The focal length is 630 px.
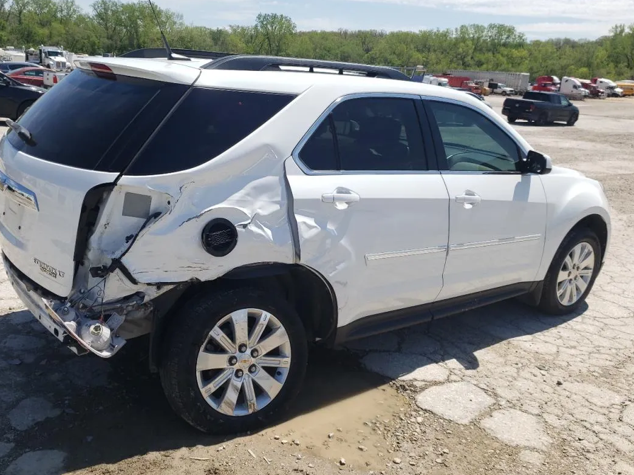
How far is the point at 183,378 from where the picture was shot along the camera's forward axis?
120 inches

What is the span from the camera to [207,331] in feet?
10.1

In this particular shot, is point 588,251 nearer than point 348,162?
No

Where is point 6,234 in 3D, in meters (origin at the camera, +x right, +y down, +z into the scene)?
(-1.72, -0.02, 3.42)

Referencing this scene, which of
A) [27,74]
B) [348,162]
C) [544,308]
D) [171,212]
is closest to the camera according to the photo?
[171,212]

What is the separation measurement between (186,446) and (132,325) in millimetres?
710

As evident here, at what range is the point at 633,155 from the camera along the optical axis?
59.3ft

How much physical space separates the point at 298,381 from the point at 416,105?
188 centimetres

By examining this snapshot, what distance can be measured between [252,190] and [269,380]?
3.36 feet

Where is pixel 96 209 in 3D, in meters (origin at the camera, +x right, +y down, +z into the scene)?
(-1.04, -0.13, 2.93)

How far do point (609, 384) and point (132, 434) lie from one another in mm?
3092

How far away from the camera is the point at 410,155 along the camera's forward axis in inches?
154

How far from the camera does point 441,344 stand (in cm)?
466

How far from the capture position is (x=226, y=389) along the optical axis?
3227mm

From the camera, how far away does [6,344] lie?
13.4 feet

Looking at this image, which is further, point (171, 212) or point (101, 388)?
point (101, 388)

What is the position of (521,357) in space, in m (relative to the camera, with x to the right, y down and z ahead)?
(1.47, 0.86, 4.58)

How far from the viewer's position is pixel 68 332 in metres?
2.84

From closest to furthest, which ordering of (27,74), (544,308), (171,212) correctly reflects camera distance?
(171,212)
(544,308)
(27,74)

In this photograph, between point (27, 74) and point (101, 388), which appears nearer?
point (101, 388)

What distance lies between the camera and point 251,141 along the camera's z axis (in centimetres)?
317

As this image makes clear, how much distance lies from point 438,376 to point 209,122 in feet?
7.43

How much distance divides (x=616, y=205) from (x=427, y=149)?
7559 millimetres
